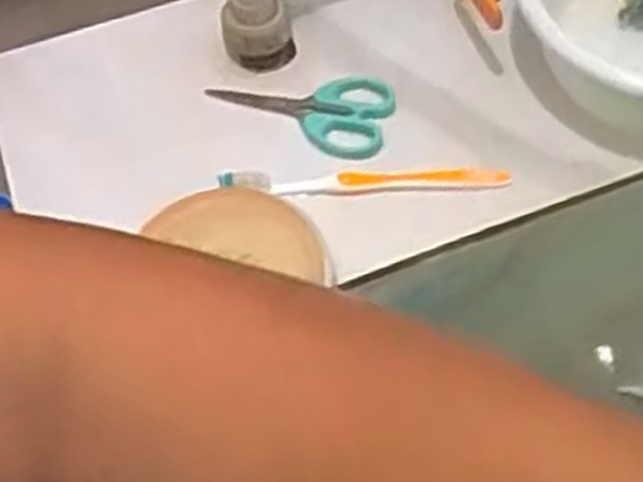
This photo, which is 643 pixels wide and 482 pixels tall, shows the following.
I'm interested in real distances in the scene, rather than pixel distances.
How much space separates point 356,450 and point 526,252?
40.6 centimetres

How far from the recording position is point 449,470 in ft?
1.054

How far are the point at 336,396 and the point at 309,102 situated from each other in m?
0.391

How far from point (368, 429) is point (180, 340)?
0.202ft

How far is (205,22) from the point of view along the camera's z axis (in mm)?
726

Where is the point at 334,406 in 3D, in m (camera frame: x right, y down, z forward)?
(0.004, 0.046, 0.307)

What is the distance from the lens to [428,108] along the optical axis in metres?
0.681

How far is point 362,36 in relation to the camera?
0.729 m

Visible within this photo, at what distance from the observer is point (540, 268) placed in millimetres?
717

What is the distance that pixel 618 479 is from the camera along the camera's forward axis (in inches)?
13.08

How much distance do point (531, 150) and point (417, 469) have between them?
0.377 meters

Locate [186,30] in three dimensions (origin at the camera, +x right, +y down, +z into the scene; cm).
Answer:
(-9.5, -14.9, 72.6)

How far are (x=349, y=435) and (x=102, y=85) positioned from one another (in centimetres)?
48.3

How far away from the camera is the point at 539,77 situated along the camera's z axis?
683mm

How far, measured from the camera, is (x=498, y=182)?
639mm

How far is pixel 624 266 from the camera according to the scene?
28.66 inches

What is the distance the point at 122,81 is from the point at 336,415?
0.477 m

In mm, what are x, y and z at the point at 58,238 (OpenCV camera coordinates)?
(-78, -1, 311)
